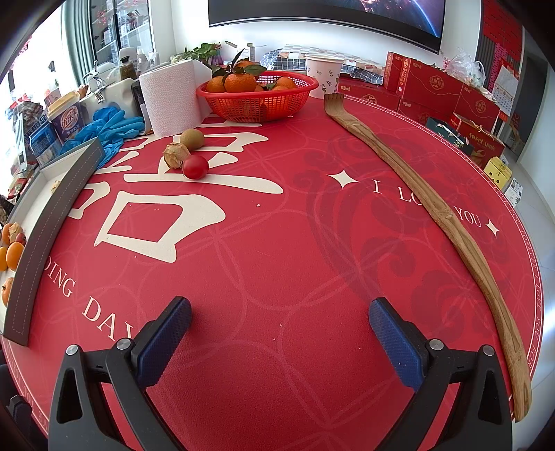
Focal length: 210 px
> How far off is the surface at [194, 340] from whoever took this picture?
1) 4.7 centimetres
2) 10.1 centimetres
2) 10.1 centimetres
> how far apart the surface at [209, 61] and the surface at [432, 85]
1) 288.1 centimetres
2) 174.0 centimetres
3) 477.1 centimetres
2) 174.0 centimetres
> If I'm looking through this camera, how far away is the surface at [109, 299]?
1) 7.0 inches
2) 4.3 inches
2) 4.3 inches
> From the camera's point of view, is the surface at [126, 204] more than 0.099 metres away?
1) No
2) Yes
2) Yes
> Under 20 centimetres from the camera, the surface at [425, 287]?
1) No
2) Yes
2) Yes
